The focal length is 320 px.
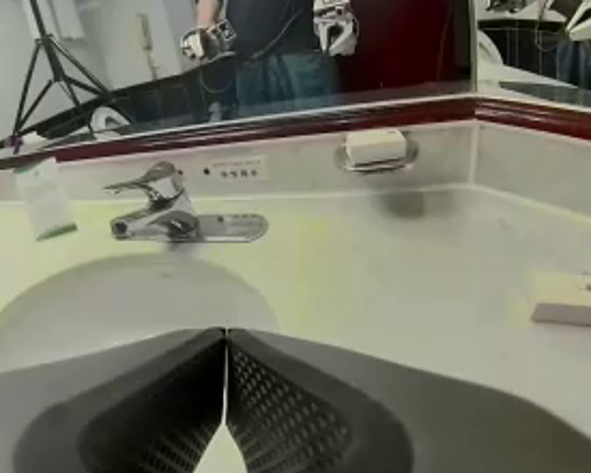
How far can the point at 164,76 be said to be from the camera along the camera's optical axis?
1.75 metres

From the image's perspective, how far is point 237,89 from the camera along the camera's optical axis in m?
1.11

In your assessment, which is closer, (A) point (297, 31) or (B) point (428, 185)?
(B) point (428, 185)

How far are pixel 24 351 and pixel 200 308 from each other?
0.873 ft

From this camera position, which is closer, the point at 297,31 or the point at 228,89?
the point at 297,31

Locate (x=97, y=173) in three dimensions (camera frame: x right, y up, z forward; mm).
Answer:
(-391, 114, 556)

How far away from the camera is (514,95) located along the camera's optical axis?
0.36m

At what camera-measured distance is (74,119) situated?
4.886 ft

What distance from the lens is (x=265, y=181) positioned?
51.5 centimetres

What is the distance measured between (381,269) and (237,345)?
292 millimetres

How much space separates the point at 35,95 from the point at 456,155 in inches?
71.56

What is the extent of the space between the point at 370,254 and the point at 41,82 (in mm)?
1789

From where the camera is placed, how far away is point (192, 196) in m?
0.56

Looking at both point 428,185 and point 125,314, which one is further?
point 428,185

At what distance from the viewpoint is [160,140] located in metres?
0.50

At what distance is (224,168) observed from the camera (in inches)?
20.14

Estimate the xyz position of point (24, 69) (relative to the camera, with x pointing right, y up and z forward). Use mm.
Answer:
(-1335, 782, 1105)

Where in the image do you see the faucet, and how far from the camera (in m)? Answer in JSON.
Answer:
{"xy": [164, 207], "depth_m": 0.422}
